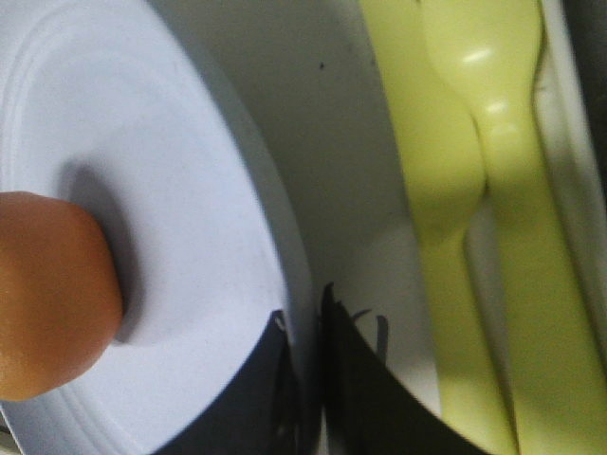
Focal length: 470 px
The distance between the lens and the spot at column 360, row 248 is 145 mm.
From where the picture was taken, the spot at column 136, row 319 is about 178 mm away.
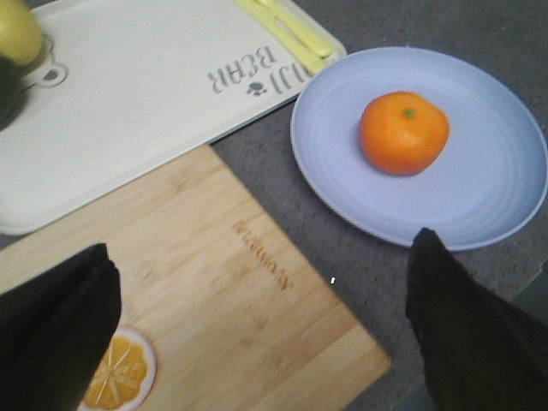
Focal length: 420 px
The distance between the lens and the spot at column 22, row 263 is 315 mm.
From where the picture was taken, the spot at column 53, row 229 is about 330 mm away.
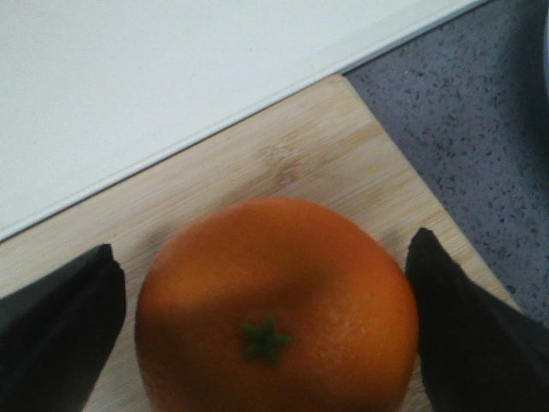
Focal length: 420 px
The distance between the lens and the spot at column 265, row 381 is 78 mm.
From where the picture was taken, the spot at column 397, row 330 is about 85 mm away.
